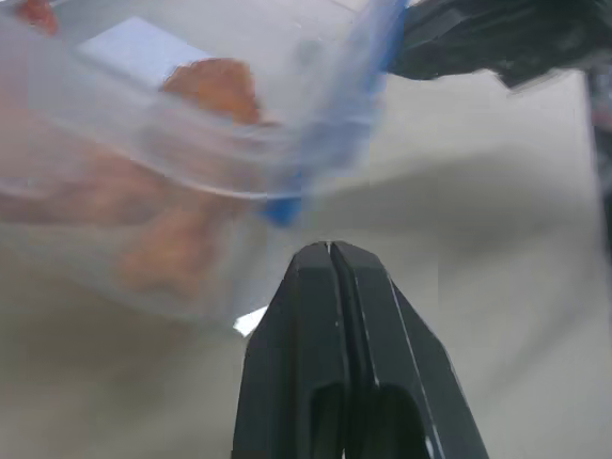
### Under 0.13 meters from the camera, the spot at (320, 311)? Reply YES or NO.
YES

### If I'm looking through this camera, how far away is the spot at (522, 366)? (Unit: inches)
Approximately 7.0 inches

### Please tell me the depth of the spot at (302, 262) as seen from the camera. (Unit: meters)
Approximately 0.079 meters

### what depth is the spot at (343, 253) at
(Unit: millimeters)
Approximately 80 millimeters

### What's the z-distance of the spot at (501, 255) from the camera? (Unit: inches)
Approximately 8.5 inches

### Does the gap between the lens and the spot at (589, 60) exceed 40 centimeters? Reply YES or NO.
NO

